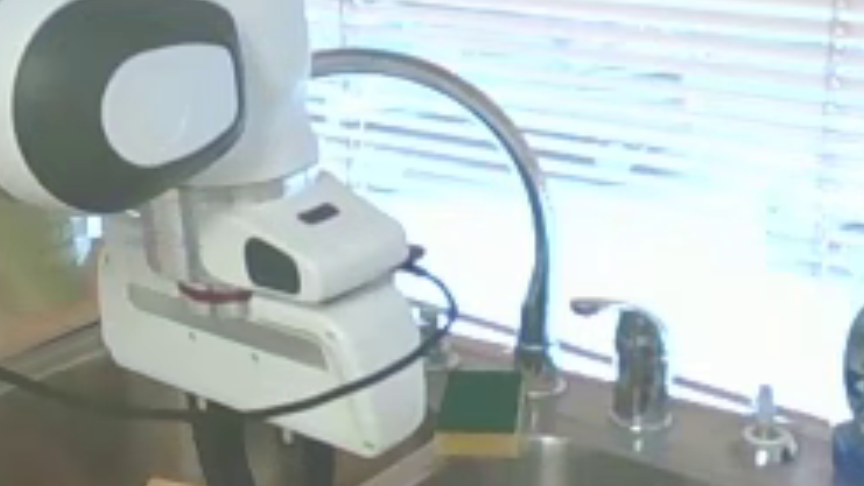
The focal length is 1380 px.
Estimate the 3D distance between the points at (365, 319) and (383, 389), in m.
0.033
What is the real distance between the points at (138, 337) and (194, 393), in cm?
4.1
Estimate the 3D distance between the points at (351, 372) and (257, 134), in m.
0.112
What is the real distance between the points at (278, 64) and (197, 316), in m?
0.144
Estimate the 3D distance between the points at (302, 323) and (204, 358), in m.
0.095
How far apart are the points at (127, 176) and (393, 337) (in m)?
0.148
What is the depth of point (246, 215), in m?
0.617
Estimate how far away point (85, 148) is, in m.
0.518
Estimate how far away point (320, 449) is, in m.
0.688
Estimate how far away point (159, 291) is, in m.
0.698
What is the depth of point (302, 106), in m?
0.627
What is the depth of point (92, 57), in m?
0.510
